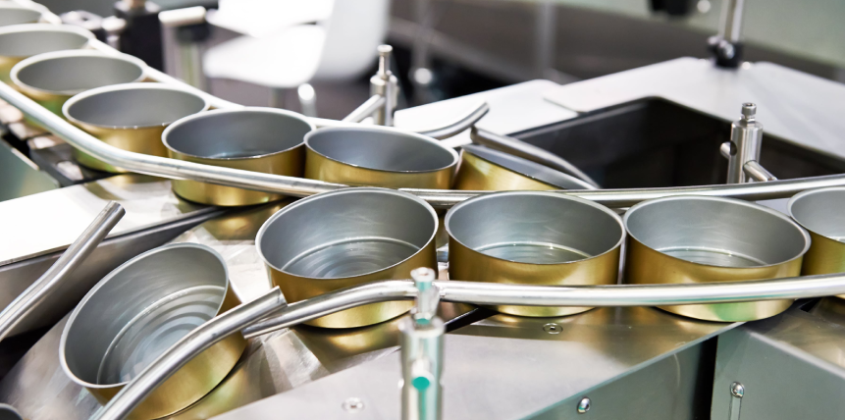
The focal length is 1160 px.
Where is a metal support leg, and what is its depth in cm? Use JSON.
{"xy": [385, 87], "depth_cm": 73.8}
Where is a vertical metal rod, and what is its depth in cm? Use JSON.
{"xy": [744, 143], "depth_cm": 64.9}
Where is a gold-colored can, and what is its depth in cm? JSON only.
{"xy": [712, 250], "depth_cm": 56.9}
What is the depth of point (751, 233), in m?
0.562
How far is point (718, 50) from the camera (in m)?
0.947
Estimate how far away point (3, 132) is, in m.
0.771
